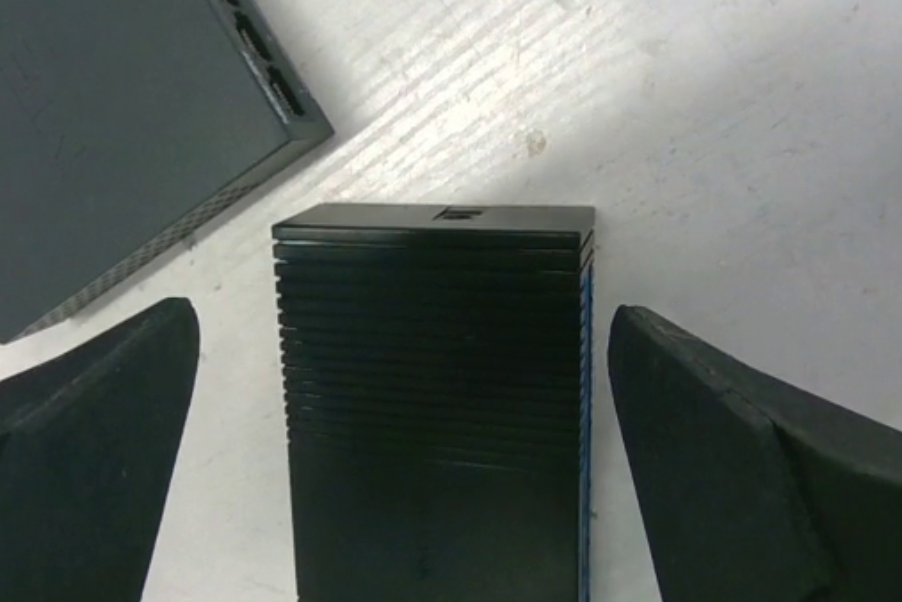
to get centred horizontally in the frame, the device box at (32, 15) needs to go right.
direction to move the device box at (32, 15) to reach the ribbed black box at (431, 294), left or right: right
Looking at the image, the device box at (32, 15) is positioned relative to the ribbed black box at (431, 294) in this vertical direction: up.
